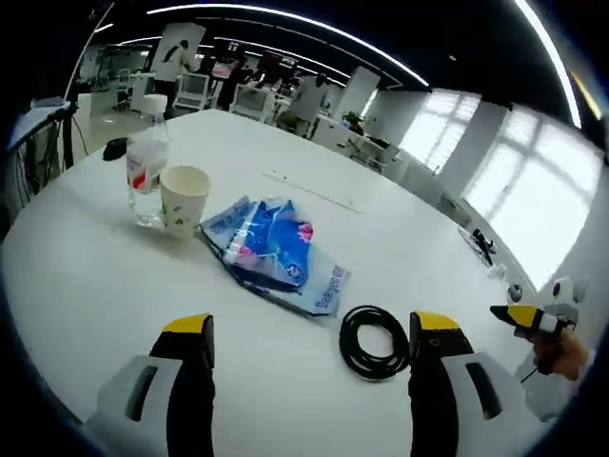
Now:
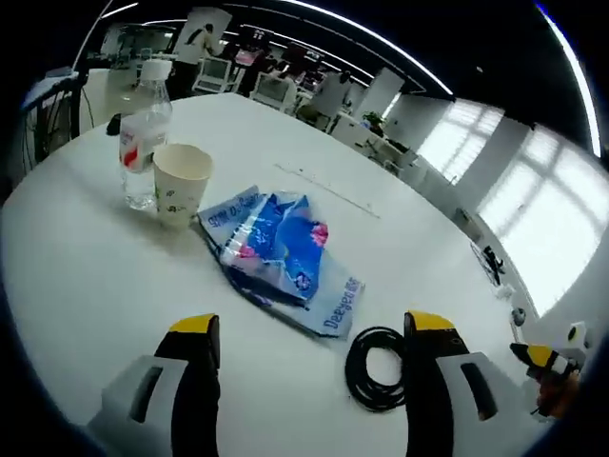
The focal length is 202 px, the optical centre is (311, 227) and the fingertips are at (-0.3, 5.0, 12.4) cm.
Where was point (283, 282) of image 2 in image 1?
[277, 272]
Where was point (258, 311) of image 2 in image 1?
[258, 299]
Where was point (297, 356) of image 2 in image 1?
[295, 333]
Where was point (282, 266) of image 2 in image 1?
[275, 259]
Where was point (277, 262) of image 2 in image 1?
[271, 255]
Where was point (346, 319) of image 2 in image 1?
[335, 299]
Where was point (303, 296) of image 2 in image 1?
[295, 283]
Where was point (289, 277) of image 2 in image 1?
[283, 268]
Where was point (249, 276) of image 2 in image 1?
[249, 270]
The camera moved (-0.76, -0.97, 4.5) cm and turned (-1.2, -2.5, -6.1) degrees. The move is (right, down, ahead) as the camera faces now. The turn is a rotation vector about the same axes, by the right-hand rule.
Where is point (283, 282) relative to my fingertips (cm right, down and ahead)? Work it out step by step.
Same point in image 1: (277, 272)
Lens distortion: small
Corrected for the turn = (277, 272) rotated by (1.2, 2.5, 6.1) degrees = (282, 264)
Shift in y = 264 − 282 = -18 px
Pixels from centre = 264 − 227 = 37 px
Depth = (focal length × move down − pixels from centre × move ahead) / shift = (202 × (-0.97) − 37 × 4.5) / (-18) = (-195.94 − 166.5) / (-18) = -362.44 / (-18) = 20.1 cm
Right of the camera ≈ -2.9 cm
Down from the camera ≈ 5.7 cm
Offset = (right, down, depth) − fingertips = (-2.9, 5.7, 20.1) − (-0.3, 5.0, 12.4) = (-2.6, 0.7, 7.7) cm
Would the fingertips close on that exact spot? no
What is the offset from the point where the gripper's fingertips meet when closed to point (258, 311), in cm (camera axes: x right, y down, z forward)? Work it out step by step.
Same point in image 1: (258, 299)
Lens distortion: too large to triangulate
Estimated depth ≈ 18.8 cm
Right of the camera ≈ -5.4 cm
Down from the camera ≈ 8.6 cm
Offset = (right, down, depth) − fingertips = (-5.4, 8.6, 18.8) − (-0.3, 5.0, 12.4) = (-5.1, 3.6, 6.4) cm
Would the fingertips close on that exact spot? no
